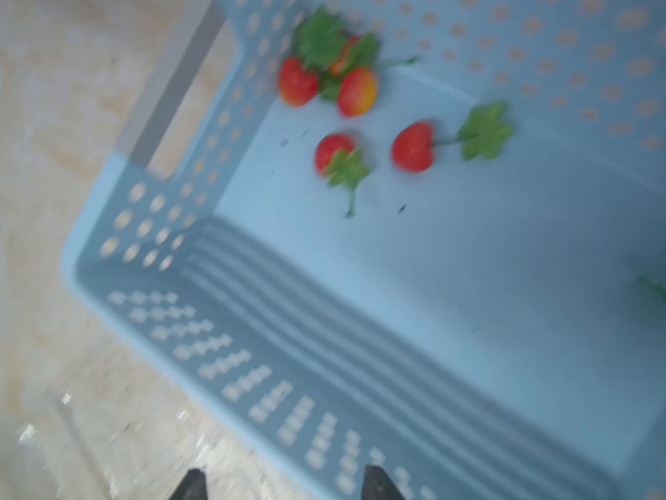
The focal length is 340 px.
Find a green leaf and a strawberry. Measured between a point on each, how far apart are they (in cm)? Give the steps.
Green leaf: at (320, 34), depth ≈ 19.3 cm
Strawberry: at (297, 80), depth ≈ 20.5 cm
Difference across the image ≈ 2.2 cm
Depth difference = 20.5 − 19.3 = 1.2 cm
Total distance = √(difference across the image² + depth difference²) = √(2.2² + 1.2²) = 2.5 cm
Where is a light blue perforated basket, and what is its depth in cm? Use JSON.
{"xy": [445, 336], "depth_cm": 19.2}
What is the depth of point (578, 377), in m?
0.17
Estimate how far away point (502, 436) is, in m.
0.18
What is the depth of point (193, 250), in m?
0.23
